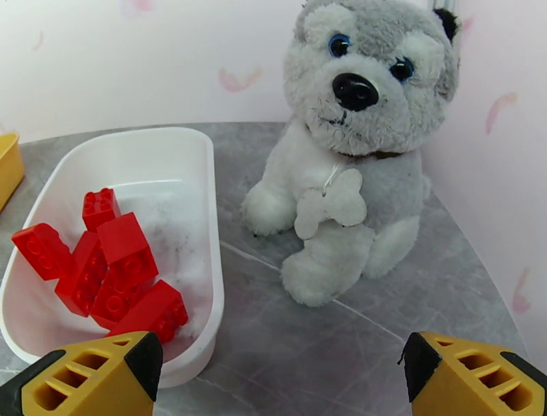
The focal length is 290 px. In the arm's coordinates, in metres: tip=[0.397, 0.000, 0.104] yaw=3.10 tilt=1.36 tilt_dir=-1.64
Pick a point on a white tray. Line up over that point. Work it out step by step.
White tray: pixel (158, 171)
Spot straight below the gripper: (267, 404)
Error right in the picture ~ -0.126 m
Error up in the picture ~ 0.215 m
Picture right, in the arm's axes = (cos(yaw), sin(yaw)) = (cos(3.10), sin(3.10)) = (-0.999, 0.042)
Picture up, in the arm's axes = (-sin(yaw), cos(yaw)) = (-0.042, -0.999)
Move = error right * picture right + error up * picture up = -0.126 * (-0.999, 0.042) + 0.215 * (-0.042, -0.999) = (0.117, -0.220) m
Goal = tip + move = (0.397, 0.000) + (0.117, -0.220) = (0.514, -0.220) m
Distance to move = sqrt(0.117**2 + (-0.220)**2) = 0.249 m
Lined up already (within 0.02 m)? 0.249 >= 0.02, so no
